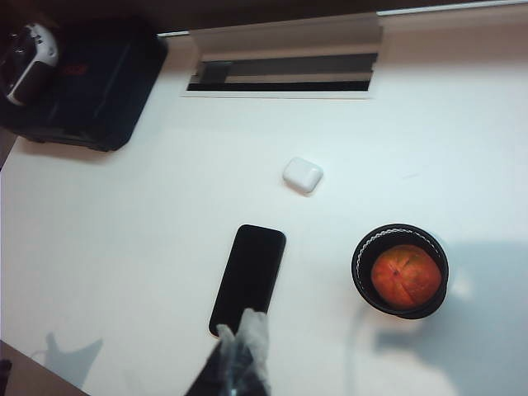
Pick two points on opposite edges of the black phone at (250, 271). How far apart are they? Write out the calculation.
Physical size: about 15.1 cm
Opposite edges: (233, 333), (263, 228)
Size in pixels = sqrt((263 - 233)^2 + (333 - 228)^2) = 109 px
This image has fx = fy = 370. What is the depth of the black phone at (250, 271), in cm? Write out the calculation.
Depth = focal length * physical size / size in pixels = 370 * 15.1 / 109 = 51.3 cm
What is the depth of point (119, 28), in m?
0.786
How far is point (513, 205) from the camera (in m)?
0.439
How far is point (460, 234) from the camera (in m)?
0.451
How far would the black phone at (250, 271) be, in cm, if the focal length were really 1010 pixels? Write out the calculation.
Depth = focal length * physical size / size in pixels = 1010 * 15.1 / 109 = 139.9 cm
